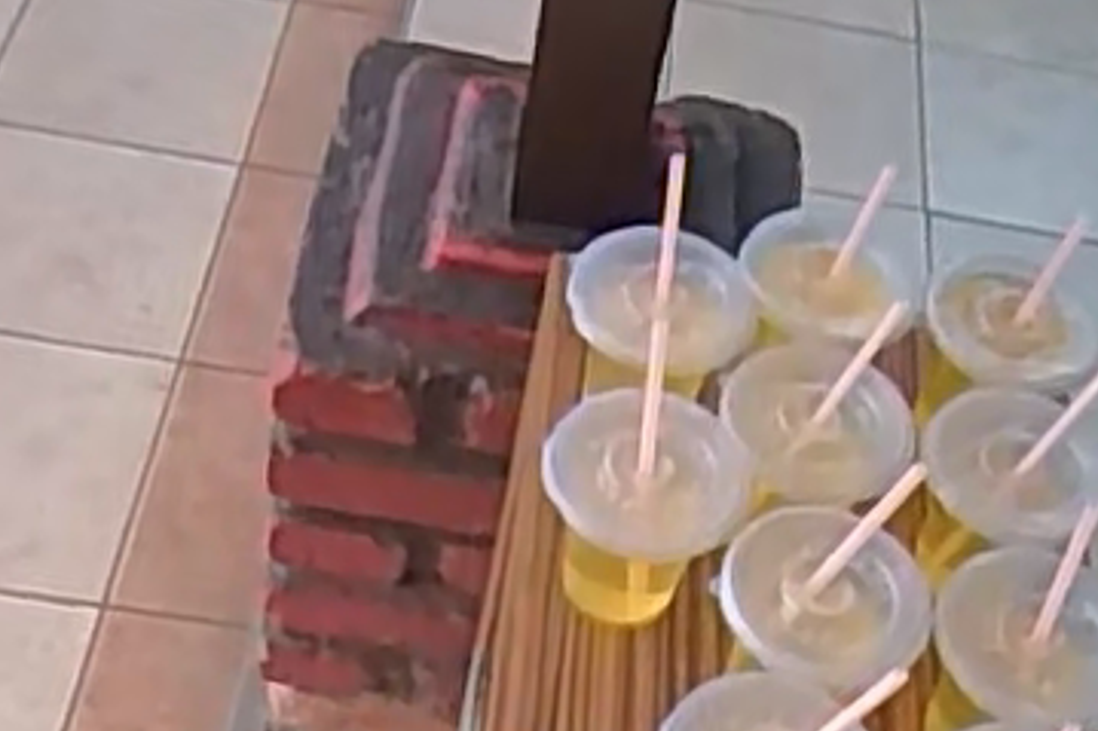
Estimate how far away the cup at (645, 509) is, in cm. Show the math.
Opposite edges: (640, 388), (640, 628)
Physical span ~ 11.2 cm
Span in pixels = 628 - 388 = 240 px
Focal length ~ 1830 px
Distance = focal length * physical span / span in pixels = 1830 * 11.2 / 240 = 85.4 cm
